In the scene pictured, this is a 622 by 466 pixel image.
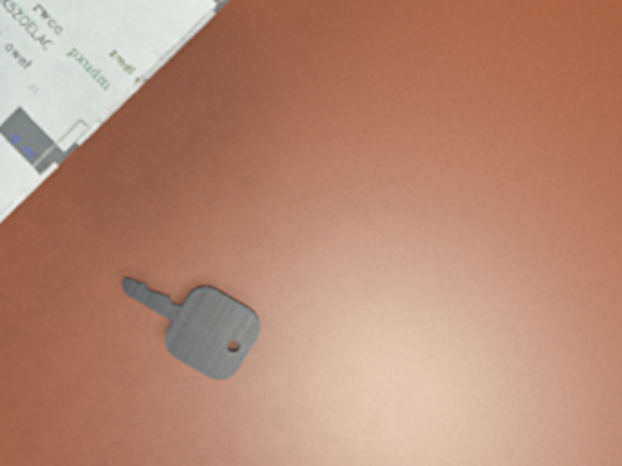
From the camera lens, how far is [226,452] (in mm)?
275

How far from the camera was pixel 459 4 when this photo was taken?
0.853 ft

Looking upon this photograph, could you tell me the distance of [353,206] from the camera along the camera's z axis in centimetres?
26.6

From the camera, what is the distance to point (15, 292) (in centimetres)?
25.8

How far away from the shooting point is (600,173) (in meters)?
0.27

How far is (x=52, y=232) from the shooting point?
10.10 inches

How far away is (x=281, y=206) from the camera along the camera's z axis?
0.26m

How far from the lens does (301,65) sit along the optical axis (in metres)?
0.26
